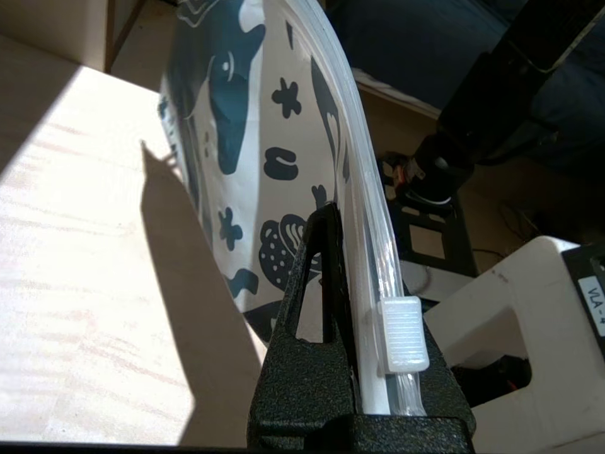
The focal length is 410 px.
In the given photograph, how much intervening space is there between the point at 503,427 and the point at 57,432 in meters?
0.284

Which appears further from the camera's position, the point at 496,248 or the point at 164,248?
the point at 496,248

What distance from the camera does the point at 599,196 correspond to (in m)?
1.717

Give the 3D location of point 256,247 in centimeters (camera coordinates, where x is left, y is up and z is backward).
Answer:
(1.8, -0.8, -16.0)

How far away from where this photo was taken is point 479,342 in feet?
1.199

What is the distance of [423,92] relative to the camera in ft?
4.068

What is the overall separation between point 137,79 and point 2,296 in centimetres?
22.3

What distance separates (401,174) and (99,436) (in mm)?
528

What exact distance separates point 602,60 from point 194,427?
1.949 metres

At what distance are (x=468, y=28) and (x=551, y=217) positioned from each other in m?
1.047

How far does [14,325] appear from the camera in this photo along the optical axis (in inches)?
8.12

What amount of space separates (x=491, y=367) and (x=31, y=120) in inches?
20.09

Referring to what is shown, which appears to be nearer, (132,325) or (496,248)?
(132,325)

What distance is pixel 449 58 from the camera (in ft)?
3.845

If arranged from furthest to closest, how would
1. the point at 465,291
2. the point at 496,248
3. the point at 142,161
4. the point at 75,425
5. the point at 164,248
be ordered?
1. the point at 496,248
2. the point at 465,291
3. the point at 142,161
4. the point at 164,248
5. the point at 75,425

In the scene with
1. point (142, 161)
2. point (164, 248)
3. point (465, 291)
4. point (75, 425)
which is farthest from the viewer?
point (465, 291)

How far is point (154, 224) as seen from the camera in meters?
0.272

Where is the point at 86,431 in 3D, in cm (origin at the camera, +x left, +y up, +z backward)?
(10.4, -9.8, -19.2)

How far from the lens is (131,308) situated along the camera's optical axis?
0.234m

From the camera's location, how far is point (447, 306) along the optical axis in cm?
39.4

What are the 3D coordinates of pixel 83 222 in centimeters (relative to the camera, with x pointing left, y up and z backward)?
(13.7, 0.3, -25.4)

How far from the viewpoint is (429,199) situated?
0.607 metres

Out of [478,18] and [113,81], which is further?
[478,18]
